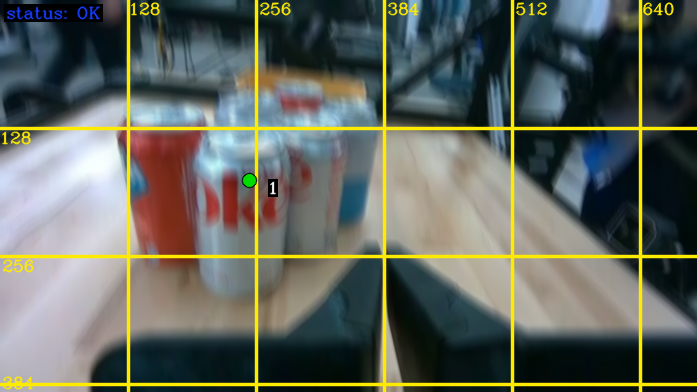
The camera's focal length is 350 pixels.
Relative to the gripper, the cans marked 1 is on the left.
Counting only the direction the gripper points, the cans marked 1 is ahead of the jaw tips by 11.1 cm.
